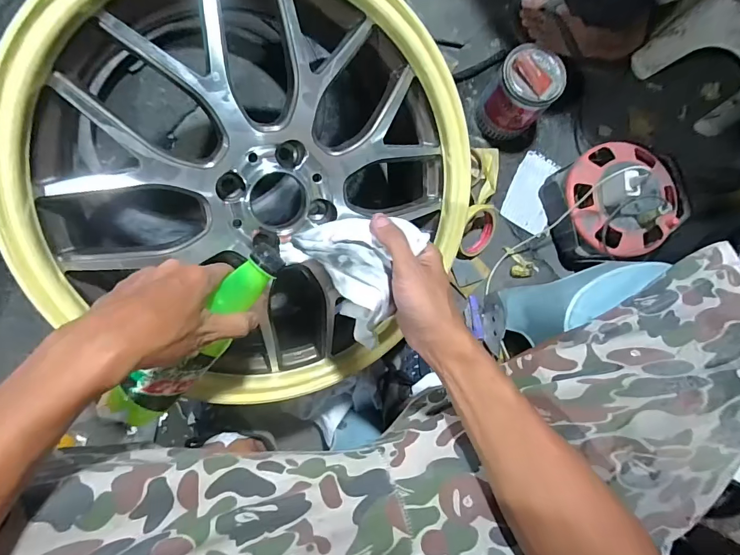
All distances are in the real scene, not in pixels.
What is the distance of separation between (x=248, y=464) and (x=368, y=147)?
0.327 metres

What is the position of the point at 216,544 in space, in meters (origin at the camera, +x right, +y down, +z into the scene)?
(-0.113, 0.196, 0.290)

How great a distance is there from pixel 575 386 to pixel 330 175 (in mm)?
314

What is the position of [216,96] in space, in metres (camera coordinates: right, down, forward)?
(-0.138, -0.163, 0.354)

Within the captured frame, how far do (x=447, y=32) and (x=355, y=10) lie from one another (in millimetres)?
462

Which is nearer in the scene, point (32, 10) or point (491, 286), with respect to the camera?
point (32, 10)

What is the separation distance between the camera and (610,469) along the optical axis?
0.333m

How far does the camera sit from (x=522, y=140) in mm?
760

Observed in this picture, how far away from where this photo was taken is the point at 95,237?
20.31 inches

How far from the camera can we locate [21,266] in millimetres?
334

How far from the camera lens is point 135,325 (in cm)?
26.1

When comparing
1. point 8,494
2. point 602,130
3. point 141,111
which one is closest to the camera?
point 8,494

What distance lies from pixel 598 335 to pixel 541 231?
382 mm

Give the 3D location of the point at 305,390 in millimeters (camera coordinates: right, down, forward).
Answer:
(-81, 142, 495)

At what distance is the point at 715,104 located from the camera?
2.529ft

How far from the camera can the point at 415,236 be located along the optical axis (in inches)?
14.32

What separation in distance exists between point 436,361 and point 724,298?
237 mm

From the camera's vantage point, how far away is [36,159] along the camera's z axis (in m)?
0.338

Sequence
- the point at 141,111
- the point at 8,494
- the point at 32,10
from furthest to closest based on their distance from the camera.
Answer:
1. the point at 141,111
2. the point at 32,10
3. the point at 8,494

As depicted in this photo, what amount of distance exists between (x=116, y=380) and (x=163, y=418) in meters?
0.460

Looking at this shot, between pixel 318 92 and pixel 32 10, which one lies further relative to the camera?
pixel 318 92

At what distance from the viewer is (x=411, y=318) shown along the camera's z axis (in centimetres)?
34.8

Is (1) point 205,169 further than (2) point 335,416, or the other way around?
(2) point 335,416
